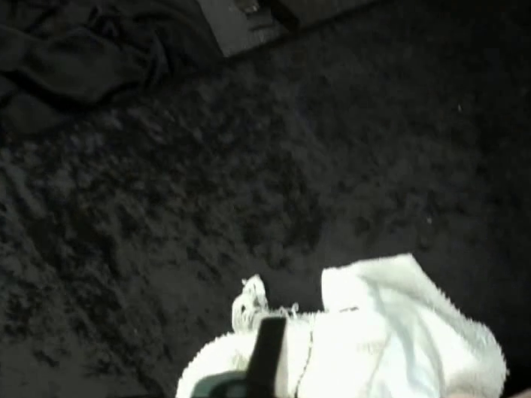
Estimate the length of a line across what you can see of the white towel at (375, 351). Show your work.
True span ≈ 18.1 cm
Opposite edges: (232, 314), (502, 385)
Span in the image = √((502 - 232)² + (385 - 314)²) = 279 px
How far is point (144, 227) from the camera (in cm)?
39.8
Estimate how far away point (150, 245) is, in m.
0.400
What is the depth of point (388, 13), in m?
0.335
